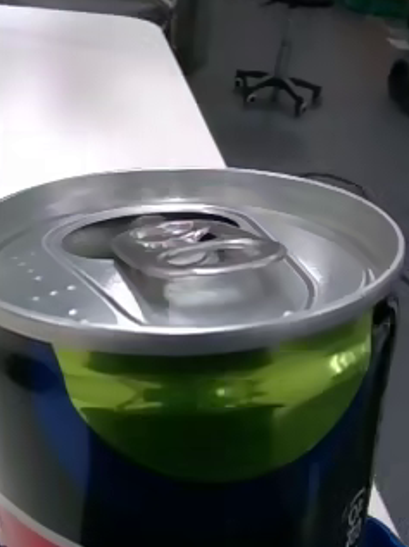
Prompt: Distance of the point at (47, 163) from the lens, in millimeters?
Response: 405 millimeters

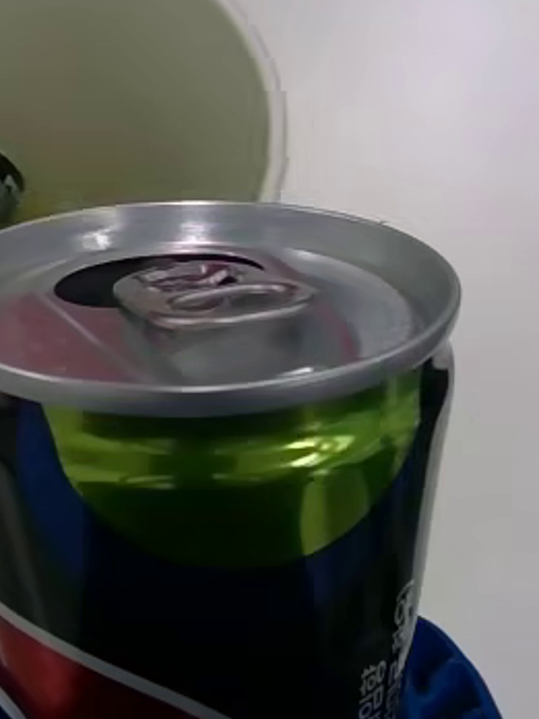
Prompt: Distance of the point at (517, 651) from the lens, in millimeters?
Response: 428 millimeters

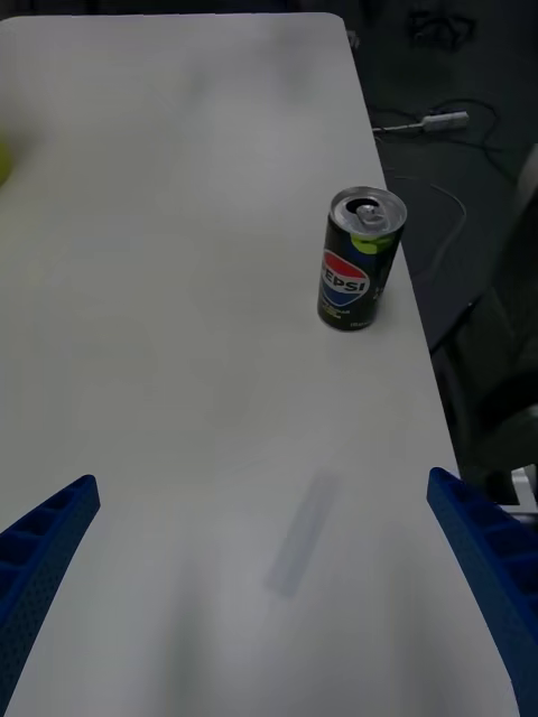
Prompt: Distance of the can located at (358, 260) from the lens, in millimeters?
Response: 301 millimeters

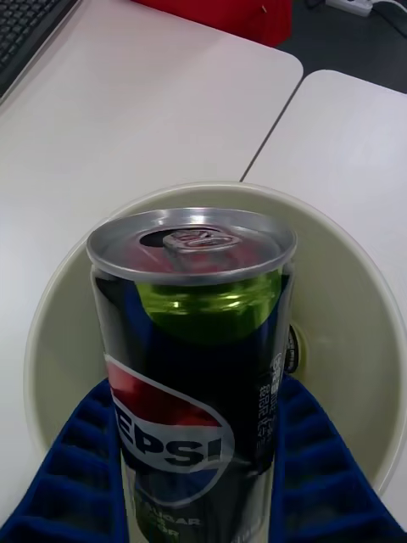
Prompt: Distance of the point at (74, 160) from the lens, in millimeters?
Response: 489 millimeters

